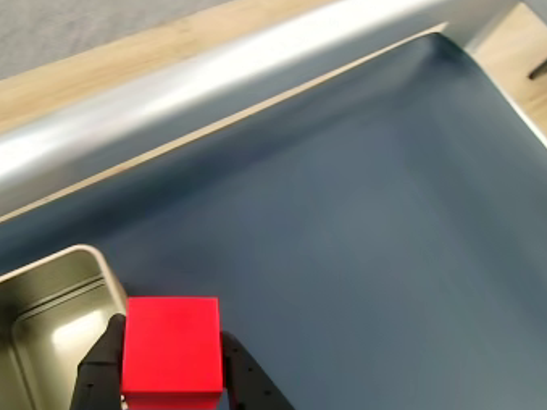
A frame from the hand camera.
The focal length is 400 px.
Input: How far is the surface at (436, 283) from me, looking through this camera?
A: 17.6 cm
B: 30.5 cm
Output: B
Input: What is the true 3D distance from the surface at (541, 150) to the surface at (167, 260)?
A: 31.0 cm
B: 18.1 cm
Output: A
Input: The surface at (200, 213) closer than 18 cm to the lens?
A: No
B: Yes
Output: A
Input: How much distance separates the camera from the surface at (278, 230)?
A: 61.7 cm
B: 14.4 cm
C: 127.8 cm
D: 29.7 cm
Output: D
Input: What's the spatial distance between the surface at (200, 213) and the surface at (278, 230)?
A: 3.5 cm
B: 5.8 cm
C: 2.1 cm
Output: B
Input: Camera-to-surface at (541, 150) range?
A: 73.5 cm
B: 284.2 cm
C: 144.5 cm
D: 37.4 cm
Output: D
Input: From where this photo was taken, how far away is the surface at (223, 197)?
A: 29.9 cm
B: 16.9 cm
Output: A
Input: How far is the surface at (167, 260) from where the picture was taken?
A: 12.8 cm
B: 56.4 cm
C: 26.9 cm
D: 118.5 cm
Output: C
